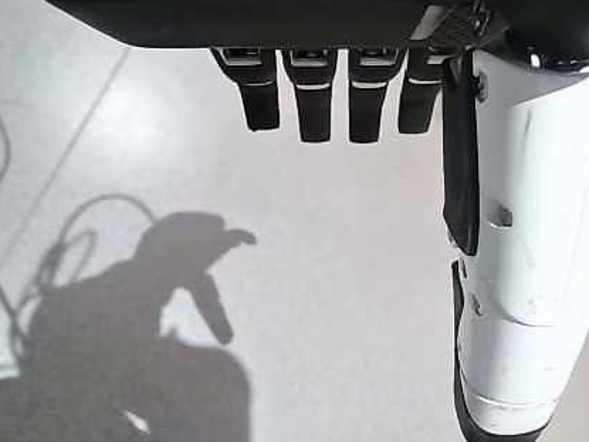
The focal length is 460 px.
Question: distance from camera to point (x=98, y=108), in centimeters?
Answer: about 57.6 centimetres

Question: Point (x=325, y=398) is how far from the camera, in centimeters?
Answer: about 57.1 centimetres

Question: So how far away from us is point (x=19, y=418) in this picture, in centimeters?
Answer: about 48.8 centimetres

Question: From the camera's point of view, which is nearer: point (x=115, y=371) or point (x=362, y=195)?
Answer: point (x=115, y=371)

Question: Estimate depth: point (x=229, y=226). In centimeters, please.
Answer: about 58.7 centimetres

